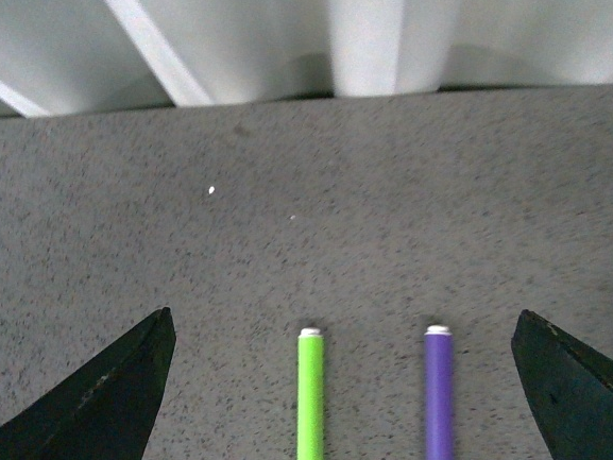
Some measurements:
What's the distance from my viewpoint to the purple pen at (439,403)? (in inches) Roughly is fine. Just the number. 10
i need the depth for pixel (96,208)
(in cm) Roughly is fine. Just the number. 33
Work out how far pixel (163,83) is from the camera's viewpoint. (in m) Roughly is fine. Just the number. 0.34
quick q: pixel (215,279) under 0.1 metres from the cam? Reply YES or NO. NO.
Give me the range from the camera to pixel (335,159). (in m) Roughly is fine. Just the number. 0.32
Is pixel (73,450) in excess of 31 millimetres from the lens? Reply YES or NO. YES.
